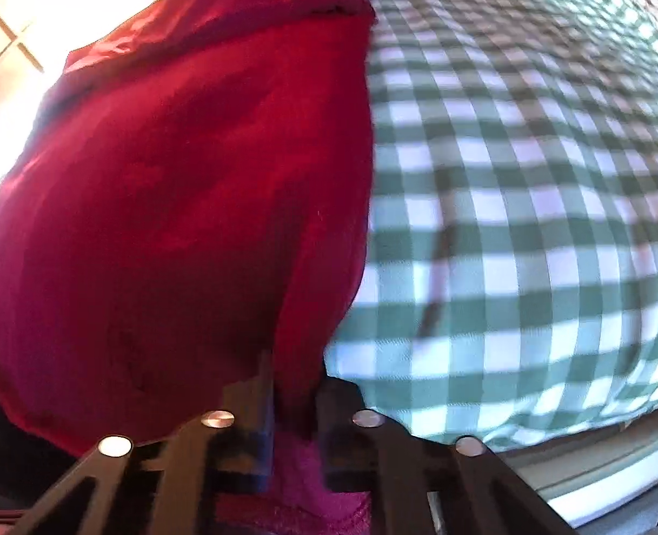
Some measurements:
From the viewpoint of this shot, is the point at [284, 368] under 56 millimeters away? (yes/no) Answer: no
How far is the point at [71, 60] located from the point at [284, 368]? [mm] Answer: 489 millimeters
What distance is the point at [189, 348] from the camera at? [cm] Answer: 12.4 centimeters
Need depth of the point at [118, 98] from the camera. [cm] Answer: 21.0 centimeters
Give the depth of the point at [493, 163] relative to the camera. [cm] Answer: 13.4 centimeters
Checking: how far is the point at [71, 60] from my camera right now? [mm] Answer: 284 millimeters
